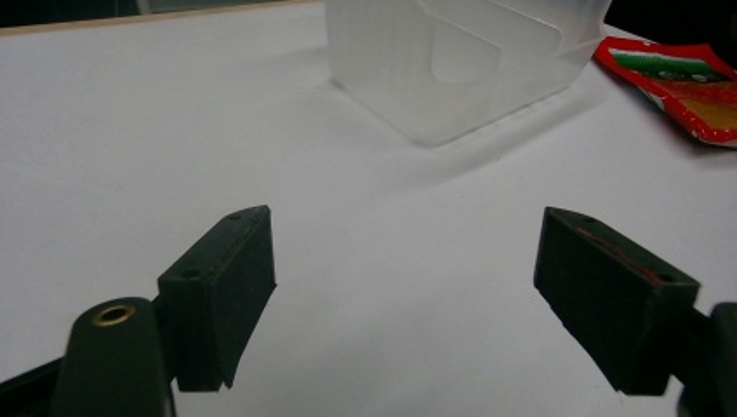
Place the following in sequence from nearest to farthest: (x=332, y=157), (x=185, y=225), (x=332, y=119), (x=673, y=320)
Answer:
(x=673, y=320)
(x=185, y=225)
(x=332, y=157)
(x=332, y=119)

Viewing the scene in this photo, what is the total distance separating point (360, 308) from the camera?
0.177 m

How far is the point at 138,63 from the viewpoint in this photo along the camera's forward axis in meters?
0.310

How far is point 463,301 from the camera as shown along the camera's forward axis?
0.609 feet

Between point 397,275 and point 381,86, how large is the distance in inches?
5.46

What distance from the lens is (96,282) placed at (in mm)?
172

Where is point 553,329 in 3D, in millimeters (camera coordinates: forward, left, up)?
(180, -89, -58)

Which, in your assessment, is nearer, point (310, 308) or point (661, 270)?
point (661, 270)

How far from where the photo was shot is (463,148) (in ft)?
0.903

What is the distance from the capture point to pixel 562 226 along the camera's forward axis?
0.295 feet

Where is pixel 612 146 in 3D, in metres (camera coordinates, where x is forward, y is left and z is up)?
(0.301, -0.196, 0.050)

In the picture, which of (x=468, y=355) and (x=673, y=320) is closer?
(x=673, y=320)

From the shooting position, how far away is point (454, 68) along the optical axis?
0.282 m

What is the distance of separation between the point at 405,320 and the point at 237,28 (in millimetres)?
343

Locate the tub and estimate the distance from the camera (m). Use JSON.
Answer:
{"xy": [461, 59], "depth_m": 0.273}

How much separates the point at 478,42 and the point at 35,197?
0.282 meters

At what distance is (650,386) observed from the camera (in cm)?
7.1

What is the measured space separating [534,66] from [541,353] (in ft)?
0.674
